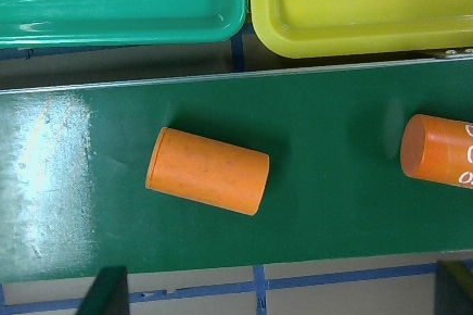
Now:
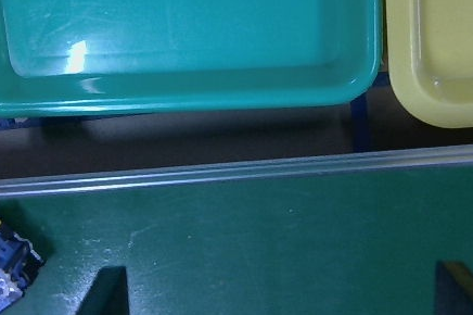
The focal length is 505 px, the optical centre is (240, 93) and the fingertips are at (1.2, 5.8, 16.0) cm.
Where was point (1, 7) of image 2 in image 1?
out of view
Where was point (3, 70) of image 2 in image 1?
out of view
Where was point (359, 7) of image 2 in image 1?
out of view
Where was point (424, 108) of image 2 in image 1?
[278, 44]
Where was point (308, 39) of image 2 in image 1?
out of view
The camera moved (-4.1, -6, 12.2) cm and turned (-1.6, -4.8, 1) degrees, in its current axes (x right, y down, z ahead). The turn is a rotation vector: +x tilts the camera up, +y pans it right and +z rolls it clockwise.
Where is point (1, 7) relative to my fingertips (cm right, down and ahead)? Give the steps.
Match in image 1: out of view, so can't triangulate
Depth by eye ≈ 31.5 cm
Right of the camera = (x - centre x) × depth / focal length = (1 - 240) × 31.5 / 505 = -14.9 cm
Down from the camera = (y - centre y) × depth / focal length = (7 - 93) × 31.5 / 505 = -5.4 cm
Offset = (right, down, depth) - fingertips = (-14.9, -5.4, 31.5) - (1.2, 5.8, 16.0) = (-16.1, -11.2, 15.5) cm
Between the fingers? no
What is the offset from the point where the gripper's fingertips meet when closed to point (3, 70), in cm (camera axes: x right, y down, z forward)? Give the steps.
Match in image 1: out of view, so can't triangulate
Depth by eye ≈ 31.9 cm
Right of the camera = (x - centre x) × depth / focal length = (3 - 240) × 31.9 / 505 = -15.0 cm
Down from the camera = (y - centre y) × depth / focal length = (70 - 93) × 31.9 / 505 = -1.5 cm
Offset = (right, down, depth) - fingertips = (-15.0, -1.5, 31.9) - (1.2, 5.8, 16.0) = (-16.2, -7.3, 15.9) cm
Between the fingers? no
